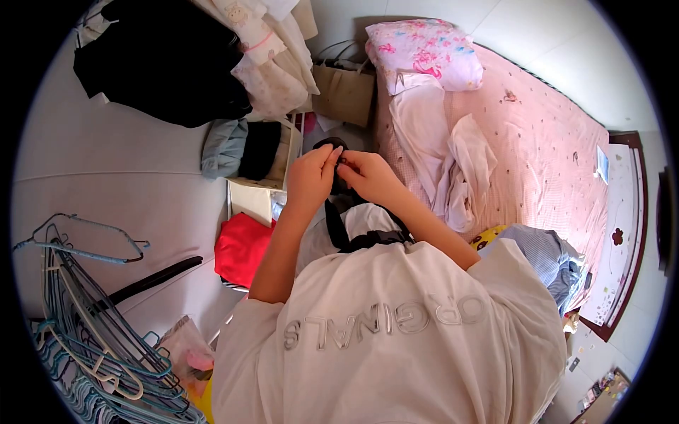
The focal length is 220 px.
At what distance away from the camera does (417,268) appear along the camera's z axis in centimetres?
20.1

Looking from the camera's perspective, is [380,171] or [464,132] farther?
[464,132]

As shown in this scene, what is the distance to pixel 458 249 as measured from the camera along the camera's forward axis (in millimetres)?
296

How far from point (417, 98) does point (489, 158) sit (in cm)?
32.7

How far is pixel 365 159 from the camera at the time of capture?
289 millimetres

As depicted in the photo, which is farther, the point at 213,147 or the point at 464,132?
the point at 213,147

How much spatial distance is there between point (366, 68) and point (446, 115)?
1.690 ft

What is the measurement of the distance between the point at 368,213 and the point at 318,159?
0.567 feet

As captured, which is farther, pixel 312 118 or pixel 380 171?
pixel 312 118

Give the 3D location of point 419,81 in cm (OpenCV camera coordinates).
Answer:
(25.7, -46.2, 57.5)

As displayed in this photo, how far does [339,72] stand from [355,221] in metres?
0.875

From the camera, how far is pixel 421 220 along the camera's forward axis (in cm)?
29.2

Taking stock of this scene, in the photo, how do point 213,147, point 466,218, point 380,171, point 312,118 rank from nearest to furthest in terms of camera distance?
point 380,171, point 466,218, point 213,147, point 312,118

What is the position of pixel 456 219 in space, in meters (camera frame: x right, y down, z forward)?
(0.361, -0.005, 0.614)

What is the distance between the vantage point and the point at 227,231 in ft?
2.931

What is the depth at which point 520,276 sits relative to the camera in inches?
7.34

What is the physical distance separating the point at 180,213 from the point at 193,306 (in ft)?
1.269

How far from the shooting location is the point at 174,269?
2.081 feet

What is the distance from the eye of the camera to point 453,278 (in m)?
0.191

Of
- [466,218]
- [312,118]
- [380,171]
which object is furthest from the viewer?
[312,118]

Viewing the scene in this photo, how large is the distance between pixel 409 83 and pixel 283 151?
56.1 centimetres

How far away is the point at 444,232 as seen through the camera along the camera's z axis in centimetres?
29.6

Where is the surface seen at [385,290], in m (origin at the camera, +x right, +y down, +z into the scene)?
(0.043, 0.067, 0.200)
